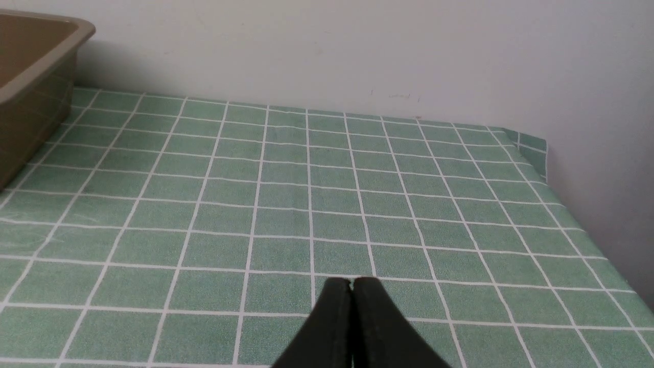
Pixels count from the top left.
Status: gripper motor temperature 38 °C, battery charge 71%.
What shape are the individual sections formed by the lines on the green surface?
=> The sections are four-sided and appear roughly square or rectangular.
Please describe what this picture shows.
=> The picture shows a green surface marked with a pale grid, with part of a brown container at the left edge, a plain light-coloured wall behind, and dark gripper fingers at the bottom.
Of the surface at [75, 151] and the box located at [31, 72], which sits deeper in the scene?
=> The surface at [75, 151]
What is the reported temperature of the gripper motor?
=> 38 °C
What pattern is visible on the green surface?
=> The green surface bears a grid of pale intersecting lines.
